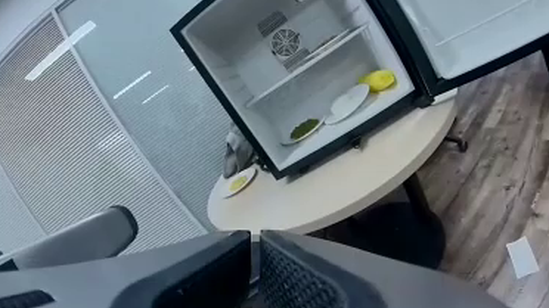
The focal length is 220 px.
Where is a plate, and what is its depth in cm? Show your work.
Pixel: (349, 102)
Edge pixels: (326, 119), (370, 87)
Size in pixels = √((370 − 326)² + (119 − 87)²) = 54 px
Physical size ≈ 14.1 cm
Distance from the camera = focal length × physical size ÷ size in pixels = 220 × 14.1 ÷ 54 = 57.4 cm
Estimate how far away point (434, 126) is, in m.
0.359
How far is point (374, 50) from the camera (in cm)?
50.5
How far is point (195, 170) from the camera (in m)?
1.540
